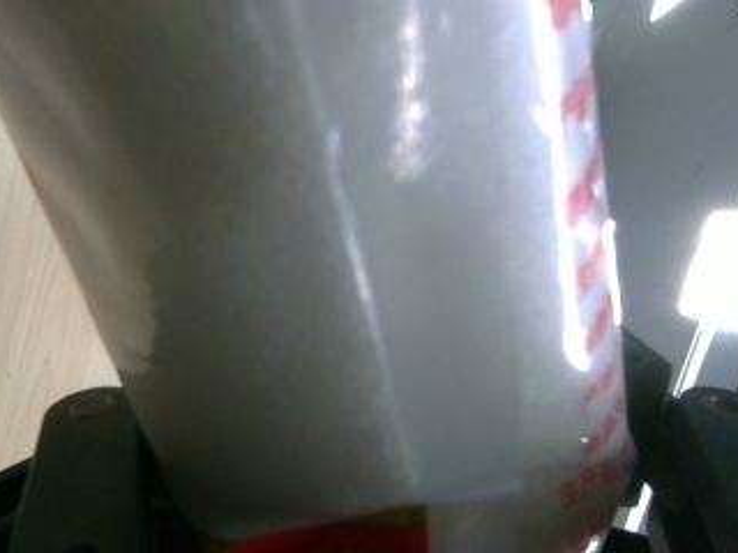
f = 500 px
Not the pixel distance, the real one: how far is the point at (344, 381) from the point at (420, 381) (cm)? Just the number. 1.0
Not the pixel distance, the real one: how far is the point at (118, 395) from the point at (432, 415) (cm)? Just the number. 4.8
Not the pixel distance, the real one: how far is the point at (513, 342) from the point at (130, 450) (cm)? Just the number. 5.2
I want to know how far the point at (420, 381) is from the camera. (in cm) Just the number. 6.2
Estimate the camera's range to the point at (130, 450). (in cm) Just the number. 6.5
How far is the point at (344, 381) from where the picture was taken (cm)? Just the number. 5.9
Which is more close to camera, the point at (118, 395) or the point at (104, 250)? point at (104, 250)
